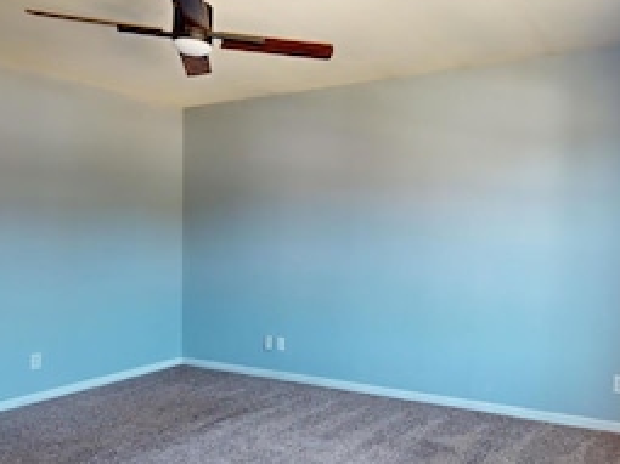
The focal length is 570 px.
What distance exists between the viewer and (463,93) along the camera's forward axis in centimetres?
419

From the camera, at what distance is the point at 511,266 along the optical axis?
12.7 ft

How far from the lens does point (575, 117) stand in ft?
12.0

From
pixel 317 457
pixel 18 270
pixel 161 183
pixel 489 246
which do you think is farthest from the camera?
pixel 161 183

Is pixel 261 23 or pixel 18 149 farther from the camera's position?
pixel 18 149

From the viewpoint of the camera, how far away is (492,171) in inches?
158

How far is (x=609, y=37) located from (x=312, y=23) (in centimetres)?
184

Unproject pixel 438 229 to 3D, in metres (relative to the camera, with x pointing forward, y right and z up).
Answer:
(4.25, 1.02, 0.01)

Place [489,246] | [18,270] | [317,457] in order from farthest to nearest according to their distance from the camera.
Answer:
[18,270] → [489,246] → [317,457]

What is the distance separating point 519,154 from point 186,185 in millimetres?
3353

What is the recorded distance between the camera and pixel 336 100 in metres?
4.92

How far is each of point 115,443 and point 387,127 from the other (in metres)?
2.97

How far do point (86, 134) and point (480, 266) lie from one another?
3.41m

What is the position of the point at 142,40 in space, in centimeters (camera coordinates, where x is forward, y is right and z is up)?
(396, -99, 118)

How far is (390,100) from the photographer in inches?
181

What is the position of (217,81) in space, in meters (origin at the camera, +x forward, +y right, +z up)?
(4.97, -0.68, 1.20)

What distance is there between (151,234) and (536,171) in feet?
11.8

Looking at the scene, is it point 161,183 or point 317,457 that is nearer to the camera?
point 317,457

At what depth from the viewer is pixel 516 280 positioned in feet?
12.6

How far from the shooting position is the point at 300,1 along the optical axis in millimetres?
3230

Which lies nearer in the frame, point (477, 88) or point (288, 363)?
point (477, 88)

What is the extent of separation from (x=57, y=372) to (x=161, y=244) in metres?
1.47

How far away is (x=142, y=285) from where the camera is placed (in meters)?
5.63
